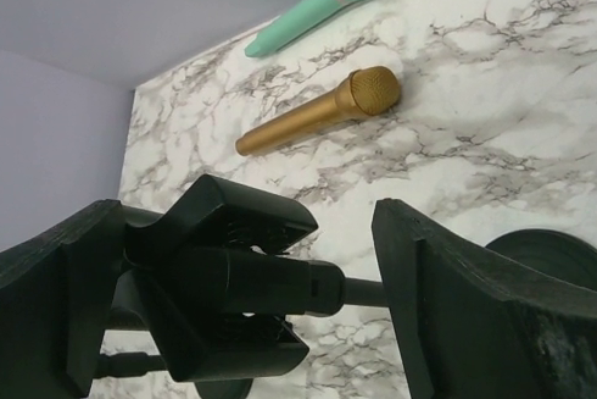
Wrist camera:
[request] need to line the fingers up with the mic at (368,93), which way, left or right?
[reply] Right, judging by the image.
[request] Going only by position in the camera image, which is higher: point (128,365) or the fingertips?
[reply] The fingertips are higher in the camera image.
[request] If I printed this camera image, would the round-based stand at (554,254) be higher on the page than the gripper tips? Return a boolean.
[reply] False.
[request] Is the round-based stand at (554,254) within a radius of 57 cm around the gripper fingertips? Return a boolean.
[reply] true
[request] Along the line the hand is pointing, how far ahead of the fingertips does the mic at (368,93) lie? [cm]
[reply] Roughly 24.9 cm.
